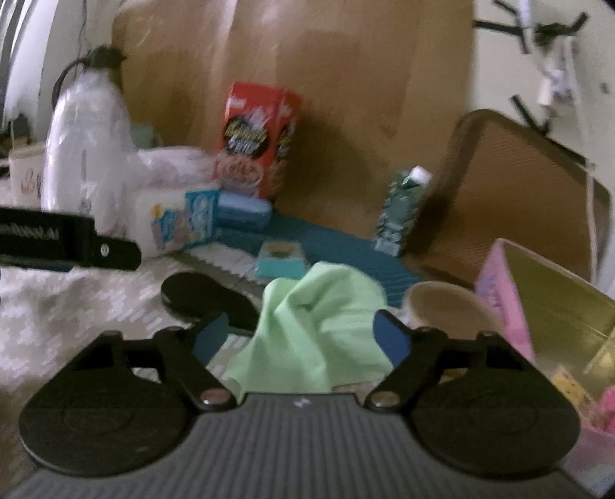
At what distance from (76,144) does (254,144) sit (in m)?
0.230

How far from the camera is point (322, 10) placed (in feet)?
1.154

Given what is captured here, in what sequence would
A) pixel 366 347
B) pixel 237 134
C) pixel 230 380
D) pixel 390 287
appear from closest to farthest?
pixel 230 380, pixel 366 347, pixel 390 287, pixel 237 134

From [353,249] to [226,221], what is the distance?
17.2 centimetres

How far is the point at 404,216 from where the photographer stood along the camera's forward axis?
1.236 ft

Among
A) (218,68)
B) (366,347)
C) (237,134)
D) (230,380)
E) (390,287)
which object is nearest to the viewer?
(230,380)

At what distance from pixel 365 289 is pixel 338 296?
22 millimetres

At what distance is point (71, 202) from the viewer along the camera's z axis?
0.630 ft

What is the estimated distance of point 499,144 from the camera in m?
0.341

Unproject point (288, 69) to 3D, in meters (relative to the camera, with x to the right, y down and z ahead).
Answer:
(-0.018, -0.296, 0.412)

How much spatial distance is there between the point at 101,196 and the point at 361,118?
375 mm

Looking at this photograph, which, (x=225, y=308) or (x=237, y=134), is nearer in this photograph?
(x=225, y=308)

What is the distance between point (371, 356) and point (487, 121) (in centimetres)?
39.7

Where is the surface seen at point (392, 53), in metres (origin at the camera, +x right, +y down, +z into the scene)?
(0.145, -0.299, 0.351)

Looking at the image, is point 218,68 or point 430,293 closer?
point 430,293

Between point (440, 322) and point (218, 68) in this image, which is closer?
point (440, 322)

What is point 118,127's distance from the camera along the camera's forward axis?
7.89 inches

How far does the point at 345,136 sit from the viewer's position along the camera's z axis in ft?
1.405

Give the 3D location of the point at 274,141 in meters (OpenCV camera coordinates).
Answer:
(-0.032, -0.139, 0.358)

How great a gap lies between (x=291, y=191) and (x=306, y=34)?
0.279 metres

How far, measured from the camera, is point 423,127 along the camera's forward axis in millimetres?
384

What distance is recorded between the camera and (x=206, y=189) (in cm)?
27.2

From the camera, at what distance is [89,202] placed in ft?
0.668
